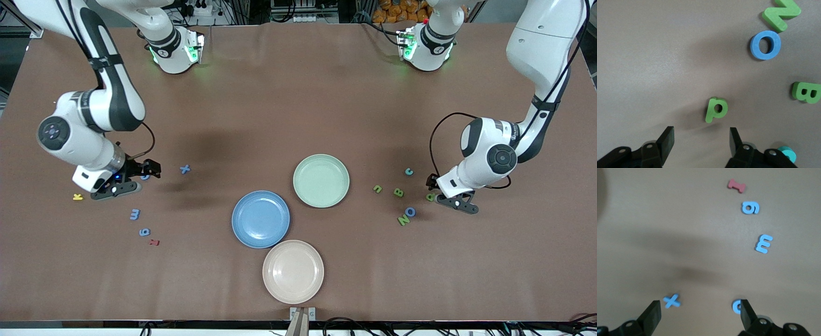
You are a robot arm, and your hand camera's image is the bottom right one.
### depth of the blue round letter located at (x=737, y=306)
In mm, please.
301 millimetres

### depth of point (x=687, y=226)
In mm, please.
285 millimetres

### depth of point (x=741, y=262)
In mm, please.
292 millimetres

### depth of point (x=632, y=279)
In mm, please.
304 millimetres

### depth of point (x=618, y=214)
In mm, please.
285 millimetres

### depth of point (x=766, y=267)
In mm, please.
292 millimetres

